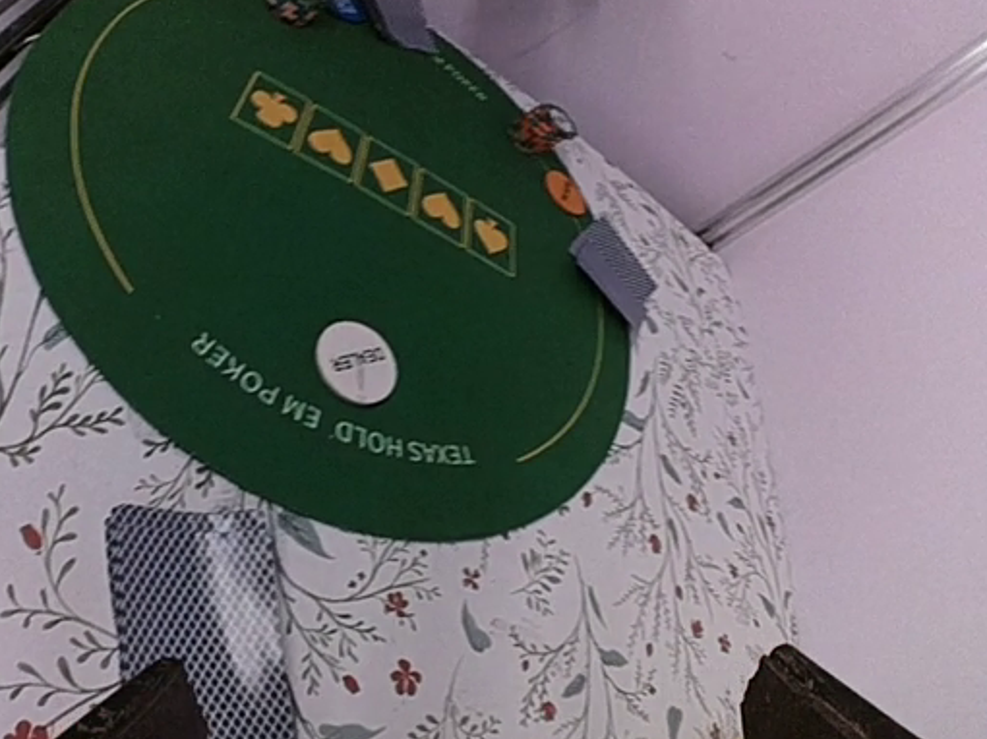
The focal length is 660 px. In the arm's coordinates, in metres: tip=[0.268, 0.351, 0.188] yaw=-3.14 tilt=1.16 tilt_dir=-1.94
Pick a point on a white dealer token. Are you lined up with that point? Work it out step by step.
White dealer token: pixel (357, 364)
Spot straight below the gripper: (171, 709)
Error right in the picture ~ 0.068 m
Error up in the picture ~ 0.180 m
Picture right, in the arm's axes = (cos(yaw), sin(yaw)) = (cos(-3.14), sin(-3.14)) = (-1.000, -0.002)
Picture up, in the arm's axes = (-sin(yaw), cos(yaw)) = (0.002, -1.000)
Move = error right * picture right + error up * picture up = 0.068 * (-1.000, -0.002) + 0.180 * (0.002, -1.000) = (-0.068, -0.180) m
Goal = tip + move = (0.268, 0.351) + (-0.068, -0.180) = (0.200, 0.171) m
Length of the move = sqrt((-0.068)**2 + (-0.180)**2) = 0.192 m
Lined up (within 0.02 m)? 0.192 >= 0.02, so no
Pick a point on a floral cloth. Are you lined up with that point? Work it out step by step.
Floral cloth: pixel (542, 676)
Spot straight below the gripper: (171, 709)
Error right in the picture ~ 0.197 m
Error up in the picture ~ 0.032 m
Picture right, in the arm's axes = (cos(yaw), sin(yaw)) = (cos(-3.14), sin(-3.14)) = (-1.000, -0.002)
Picture up, in the arm's axes = (-sin(yaw), cos(yaw)) = (0.002, -1.000)
Move = error right * picture right + error up * picture up = 0.197 * (-1.000, -0.002) + 0.032 * (0.002, -1.000) = (-0.197, -0.032) m
Goal = tip + move = (0.268, 0.351) + (-0.197, -0.032) = (0.071, 0.319) m
Length of the move = sqrt((-0.197)**2 + (-0.032)**2) = 0.200 m
Lined up (within 0.02 m)? 0.200 >= 0.02, so no
